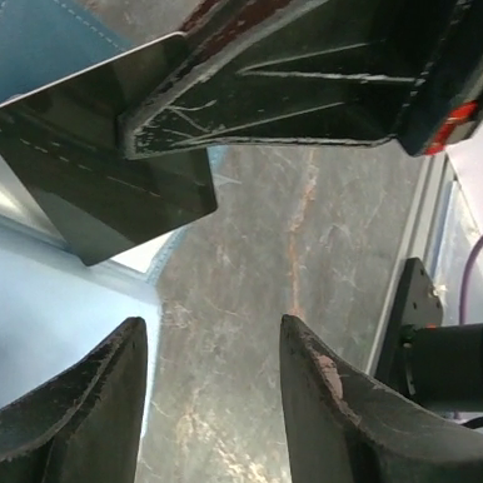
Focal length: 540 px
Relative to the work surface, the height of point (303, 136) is 96 mm.
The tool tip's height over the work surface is 72 mm.
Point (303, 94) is 100 mm above the work surface.
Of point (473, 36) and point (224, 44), point (473, 36) is higher.
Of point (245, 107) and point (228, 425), point (228, 425) is lower.
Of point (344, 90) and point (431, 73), point (344, 90) is lower.
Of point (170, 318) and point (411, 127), point (411, 127) is higher.
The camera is 171 mm above the work surface.
